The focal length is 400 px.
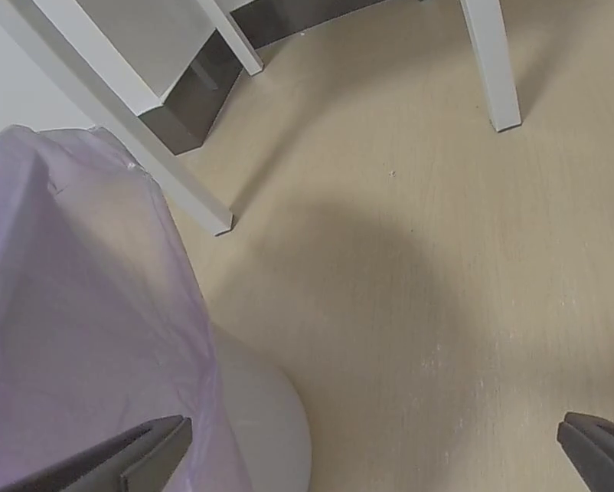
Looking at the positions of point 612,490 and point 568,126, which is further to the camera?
point 568,126

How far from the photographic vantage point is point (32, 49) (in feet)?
0.921

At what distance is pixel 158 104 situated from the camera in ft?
1.873

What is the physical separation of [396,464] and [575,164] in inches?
10.91

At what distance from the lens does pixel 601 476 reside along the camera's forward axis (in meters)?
0.064

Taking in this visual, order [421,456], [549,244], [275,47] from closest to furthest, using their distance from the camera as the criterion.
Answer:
[421,456]
[549,244]
[275,47]

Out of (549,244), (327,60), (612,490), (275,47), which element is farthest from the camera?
(275,47)

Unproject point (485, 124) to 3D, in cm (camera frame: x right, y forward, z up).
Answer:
(17.7, 35.8, 12.2)

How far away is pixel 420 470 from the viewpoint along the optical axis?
0.231m

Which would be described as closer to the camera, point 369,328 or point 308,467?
point 308,467

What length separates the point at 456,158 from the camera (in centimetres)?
35.3

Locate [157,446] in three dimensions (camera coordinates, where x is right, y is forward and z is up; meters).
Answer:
(-0.034, 0.082, -0.044)

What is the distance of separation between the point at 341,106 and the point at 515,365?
0.384 m

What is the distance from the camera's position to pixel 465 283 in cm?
28.3

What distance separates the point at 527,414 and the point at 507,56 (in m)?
0.275

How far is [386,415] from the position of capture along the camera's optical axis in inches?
10.36

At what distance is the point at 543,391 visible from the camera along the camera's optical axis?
0.215m

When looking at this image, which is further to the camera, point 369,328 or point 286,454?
point 369,328

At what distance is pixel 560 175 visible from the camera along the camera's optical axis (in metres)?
0.285

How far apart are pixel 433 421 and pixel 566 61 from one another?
388 mm

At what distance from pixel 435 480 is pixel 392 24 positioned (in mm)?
606

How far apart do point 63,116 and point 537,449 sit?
79.7 centimetres

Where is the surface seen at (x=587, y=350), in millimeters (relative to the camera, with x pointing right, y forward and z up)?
(178, 212, -70)
